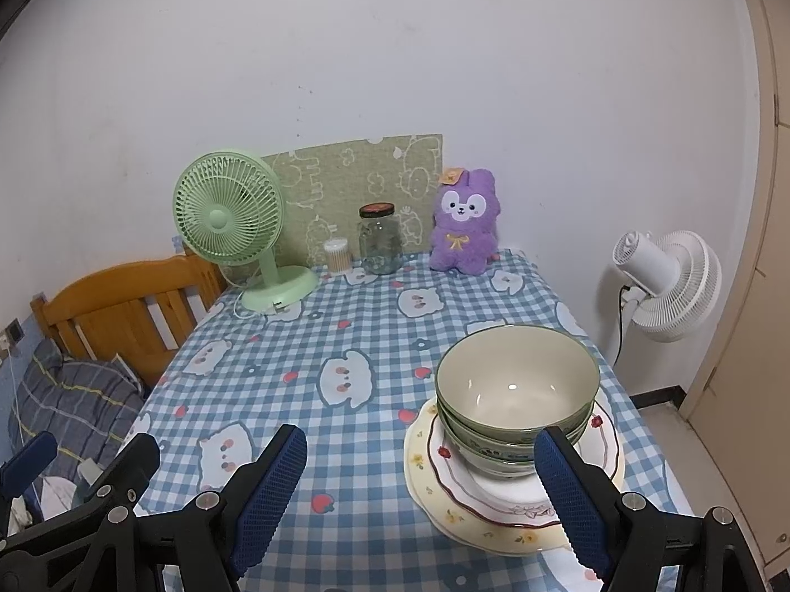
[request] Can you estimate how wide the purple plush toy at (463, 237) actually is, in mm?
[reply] 123 mm.
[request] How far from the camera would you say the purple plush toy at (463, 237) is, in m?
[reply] 0.648 m.
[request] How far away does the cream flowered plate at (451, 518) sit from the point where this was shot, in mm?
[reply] 246 mm.
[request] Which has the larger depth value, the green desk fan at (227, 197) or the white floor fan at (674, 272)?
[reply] The white floor fan.
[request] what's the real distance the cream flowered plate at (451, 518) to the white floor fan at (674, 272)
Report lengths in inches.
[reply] 28.8 in.
